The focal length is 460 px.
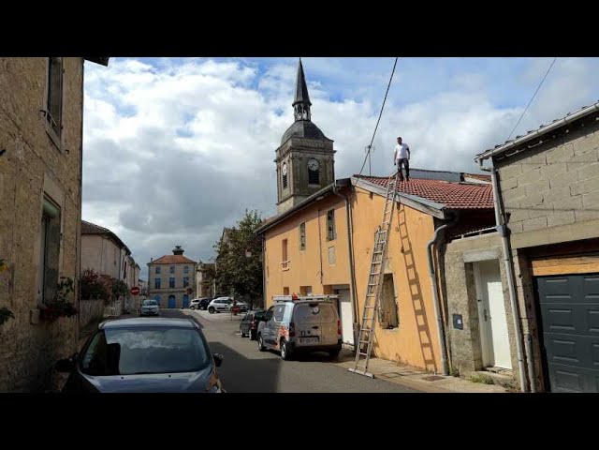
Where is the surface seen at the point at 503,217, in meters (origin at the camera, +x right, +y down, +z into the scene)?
(3.78, -0.13, 8.51)

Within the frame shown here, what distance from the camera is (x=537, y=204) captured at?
7816mm

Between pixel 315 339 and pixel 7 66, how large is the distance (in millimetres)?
10075

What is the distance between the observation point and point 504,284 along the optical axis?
8.47m

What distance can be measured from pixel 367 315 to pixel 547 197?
7077 millimetres

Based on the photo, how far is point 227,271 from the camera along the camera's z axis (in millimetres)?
33656

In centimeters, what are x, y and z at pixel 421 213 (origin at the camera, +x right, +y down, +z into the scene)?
(296, -28, 1112)

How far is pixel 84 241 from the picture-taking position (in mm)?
34438

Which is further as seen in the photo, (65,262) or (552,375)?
(65,262)

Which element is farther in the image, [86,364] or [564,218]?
[564,218]

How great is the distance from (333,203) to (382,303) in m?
4.58

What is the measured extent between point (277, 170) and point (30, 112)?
5181 cm

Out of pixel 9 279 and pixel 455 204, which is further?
pixel 455 204

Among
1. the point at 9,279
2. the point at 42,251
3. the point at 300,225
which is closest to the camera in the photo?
the point at 9,279

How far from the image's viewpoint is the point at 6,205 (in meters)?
5.77

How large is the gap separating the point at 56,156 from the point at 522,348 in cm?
912

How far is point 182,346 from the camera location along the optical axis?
5.49 m

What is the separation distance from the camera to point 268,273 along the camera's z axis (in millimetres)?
24672

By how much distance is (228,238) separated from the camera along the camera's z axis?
119ft

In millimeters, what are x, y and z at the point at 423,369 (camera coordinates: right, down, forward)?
(2944, 3433, 10891)

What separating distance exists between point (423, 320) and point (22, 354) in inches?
326

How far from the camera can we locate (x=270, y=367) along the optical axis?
12.3 m

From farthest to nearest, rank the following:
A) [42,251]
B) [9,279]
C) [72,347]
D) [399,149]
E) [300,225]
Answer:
1. [300,225]
2. [399,149]
3. [72,347]
4. [42,251]
5. [9,279]
